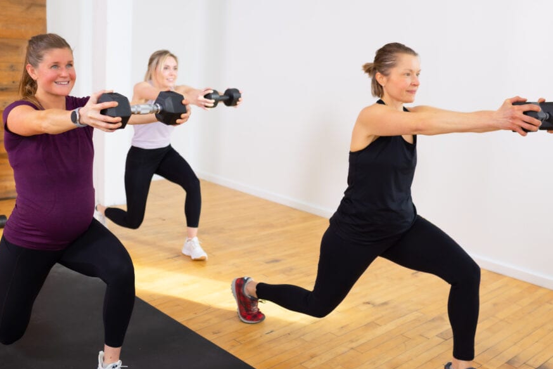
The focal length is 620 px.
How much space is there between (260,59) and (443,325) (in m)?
2.88

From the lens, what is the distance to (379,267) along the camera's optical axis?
3.62 meters

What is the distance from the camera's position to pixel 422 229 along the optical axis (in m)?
2.20

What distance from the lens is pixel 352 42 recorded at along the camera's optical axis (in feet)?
14.1

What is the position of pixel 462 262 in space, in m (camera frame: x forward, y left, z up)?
(2.11, -0.63, -0.26)

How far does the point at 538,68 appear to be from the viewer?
3.37m

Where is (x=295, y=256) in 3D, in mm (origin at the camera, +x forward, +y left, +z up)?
(3706, -113, -430)

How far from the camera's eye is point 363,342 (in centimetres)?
263

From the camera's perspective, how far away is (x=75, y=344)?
2.41 metres

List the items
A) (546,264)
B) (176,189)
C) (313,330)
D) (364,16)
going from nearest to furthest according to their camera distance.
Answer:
(313,330)
(546,264)
(364,16)
(176,189)

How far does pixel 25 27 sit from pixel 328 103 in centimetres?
223

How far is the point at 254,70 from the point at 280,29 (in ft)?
1.40

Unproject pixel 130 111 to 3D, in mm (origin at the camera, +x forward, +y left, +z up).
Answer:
(1631, 388, 193)

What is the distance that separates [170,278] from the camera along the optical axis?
127 inches

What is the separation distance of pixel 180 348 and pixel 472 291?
3.70ft

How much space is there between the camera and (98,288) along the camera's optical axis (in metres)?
2.97

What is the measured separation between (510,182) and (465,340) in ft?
5.21

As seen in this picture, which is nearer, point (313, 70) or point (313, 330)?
point (313, 330)

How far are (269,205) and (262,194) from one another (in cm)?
26

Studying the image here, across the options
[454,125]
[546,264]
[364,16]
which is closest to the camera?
[454,125]

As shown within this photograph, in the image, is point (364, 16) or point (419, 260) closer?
point (419, 260)

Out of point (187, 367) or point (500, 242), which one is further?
point (500, 242)

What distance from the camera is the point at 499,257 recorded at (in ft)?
11.9
